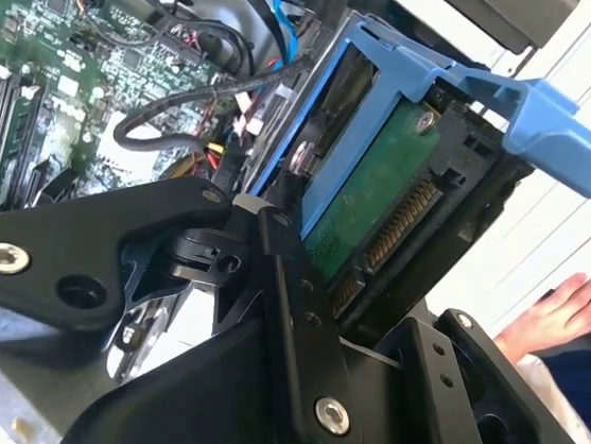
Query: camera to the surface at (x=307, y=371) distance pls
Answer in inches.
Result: Roughly 2.8 inches.
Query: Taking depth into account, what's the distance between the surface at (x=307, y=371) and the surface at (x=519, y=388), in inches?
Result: Roughly 2.4 inches in a straight line.
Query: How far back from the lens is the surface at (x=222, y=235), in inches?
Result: I'd say 4.2 inches.
